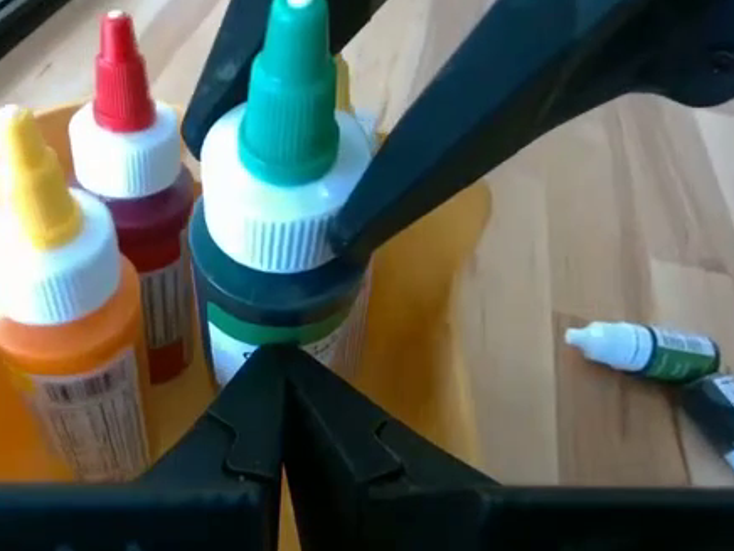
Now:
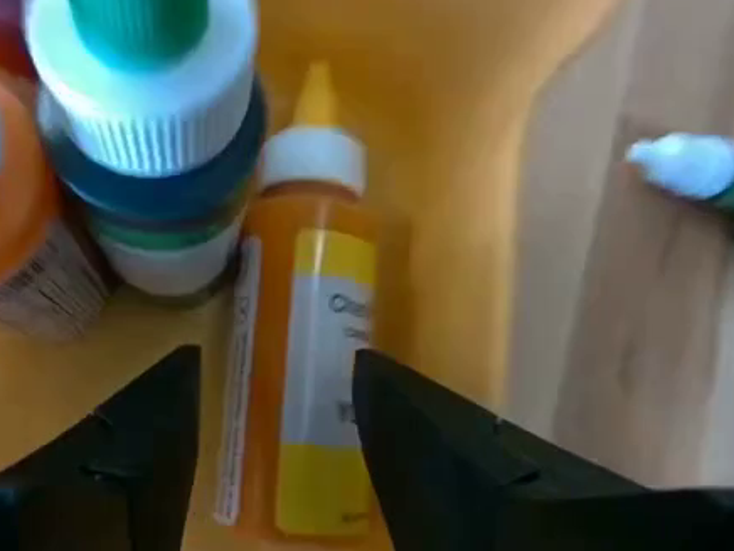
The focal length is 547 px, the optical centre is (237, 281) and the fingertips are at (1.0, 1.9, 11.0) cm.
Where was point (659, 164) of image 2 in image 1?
[590, 344]
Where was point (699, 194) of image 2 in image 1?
[631, 366]
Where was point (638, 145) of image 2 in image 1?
[570, 331]
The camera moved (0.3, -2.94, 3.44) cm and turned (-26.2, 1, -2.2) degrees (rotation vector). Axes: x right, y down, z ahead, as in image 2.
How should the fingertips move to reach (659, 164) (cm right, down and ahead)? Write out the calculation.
Match in image 1: (590, 344)
Lens distortion: small
Without the rotation = (590, 344) rotated by (26.2, -1, 2.2) degrees = (595, 101)
Parallax in x = 595 - 659 = -64 px
Pixels from centre = 595 - 237 = 358 px
Depth = (focal length * move right - pixels from centre * move ahead) / parallax = (547 * 0.3 - 358 * 3.44) / (-64) = (164.1 - 1231.52) / (-64) = -1067.42 / (-64) = 16.7 cm
Right of the camera ~ 13.1 cm
Down from the camera ~ -3.6 cm
From the fingertips = (right, down, depth) - fingertips = (13.1, -3.6, 16.7) - (1.0, 1.9, 11.0) = (12.1, -5.5, 5.7) cm
Is that point where the fingertips would close? no
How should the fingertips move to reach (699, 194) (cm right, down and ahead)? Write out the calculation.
Match in image 1: (631, 366)
Lens distortion: small
Without the rotation = (631, 366) rotated by (26.2, -1, 2.2) degrees = (629, 126)
Parallax in x = 629 - 699 = -70 px
Pixels from centre = 629 - 237 = 392 px
Depth = (focal length * move right - pixels from centre * move ahead) / parallax = (547 * 0.3 - 392 * 3.44) / (-70) = (164.1 - 1348.48) / (-70) = -1184.38 / (-70) = 16.9 cm
Right of the camera ~ 14.5 cm
Down from the camera ~ -2.7 cm
From the fingertips = (right, down, depth) - fingertips = (14.5, -2.7, 16.9) - (1.0, 1.9, 11.0) = (13.5, -4.6, 5.9) cm
Is that point where the fingertips would close? no
